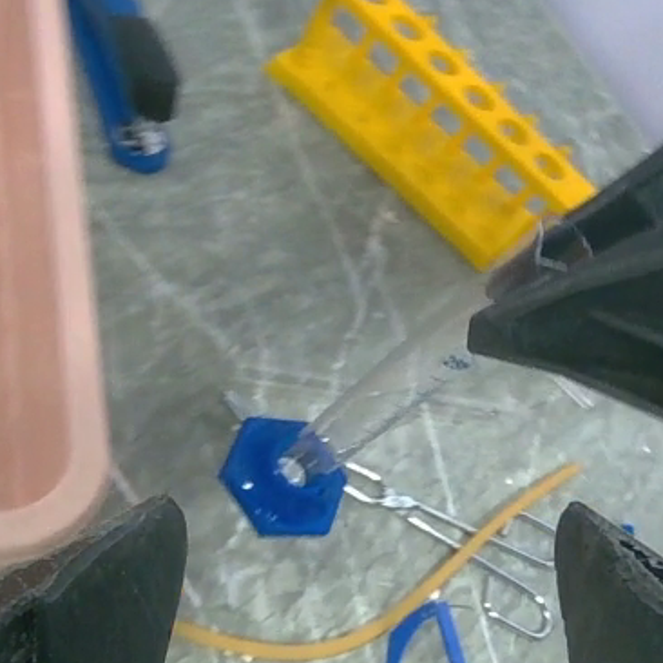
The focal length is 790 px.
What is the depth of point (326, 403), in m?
0.466
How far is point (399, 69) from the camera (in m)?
0.566
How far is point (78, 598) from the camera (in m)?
0.099
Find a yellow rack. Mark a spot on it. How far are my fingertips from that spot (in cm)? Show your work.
Where the fingertips would meet: at (368, 515), depth ≈ 14.9 cm
Yellow rack: at (432, 138), depth ≈ 58.4 cm
Forward = object depth − fingertip depth = 58.4 − 14.9 = 43.5 cm
Right of the fingertips ≈ 3.0 cm
Down from the fingertips ≈ -23.0 cm
Total distance = √(forward² + right² + down²) = √(43.5² + 3.0² + (-23.0)²) = 49.3 cm
